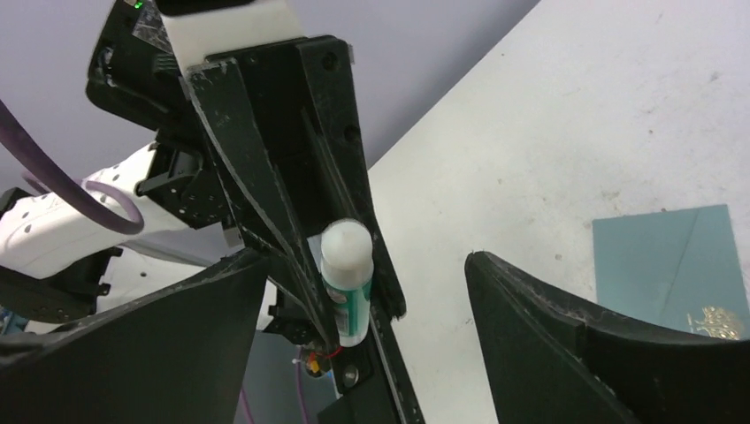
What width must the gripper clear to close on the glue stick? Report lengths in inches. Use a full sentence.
A gripper closing on the glue stick needs an opening of about 0.7 inches.
